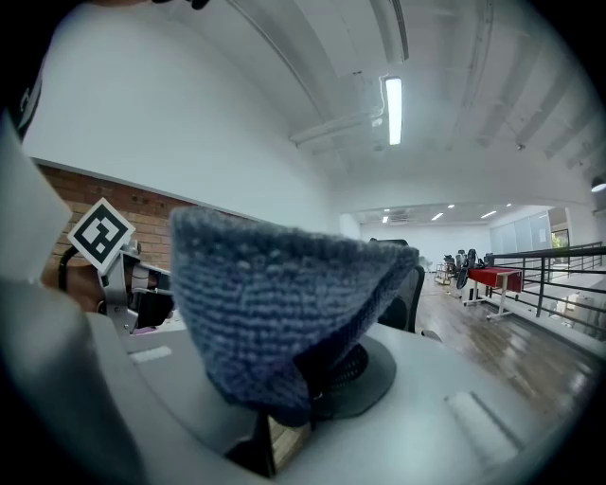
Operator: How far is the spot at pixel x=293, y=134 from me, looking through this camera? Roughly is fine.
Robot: 197 centimeters
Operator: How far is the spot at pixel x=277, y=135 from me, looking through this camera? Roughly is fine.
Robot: 167 centimeters
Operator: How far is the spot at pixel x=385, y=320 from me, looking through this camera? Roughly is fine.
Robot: 75 centimeters
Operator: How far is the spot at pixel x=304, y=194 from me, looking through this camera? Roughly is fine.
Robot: 221 centimeters
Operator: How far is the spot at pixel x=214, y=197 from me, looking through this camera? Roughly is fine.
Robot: 103 centimeters
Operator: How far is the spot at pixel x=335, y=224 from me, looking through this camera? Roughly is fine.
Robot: 316 centimeters
